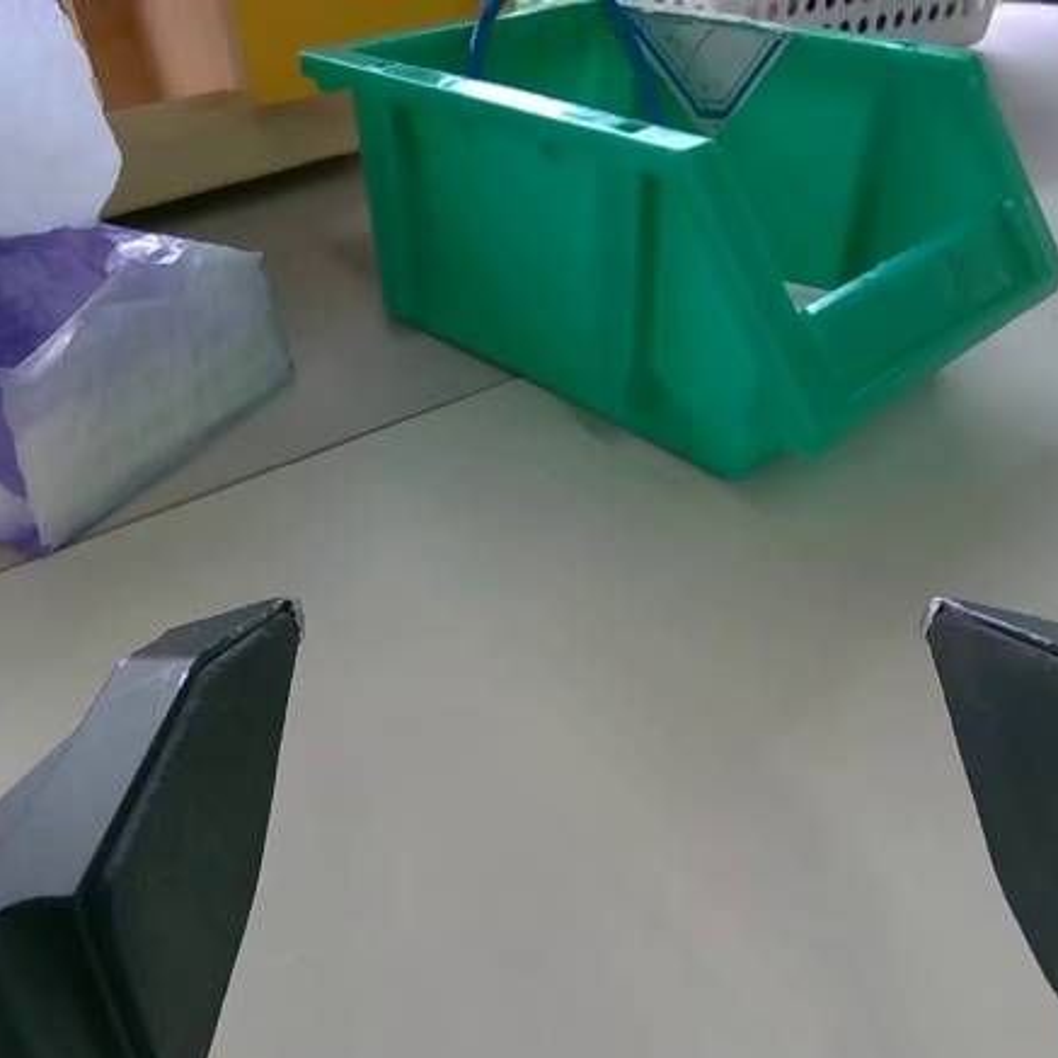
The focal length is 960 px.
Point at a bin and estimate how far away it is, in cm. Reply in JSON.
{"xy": [734, 291], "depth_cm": 19.5}
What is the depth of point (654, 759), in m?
0.17
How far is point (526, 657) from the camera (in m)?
0.19
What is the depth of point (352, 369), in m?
0.28
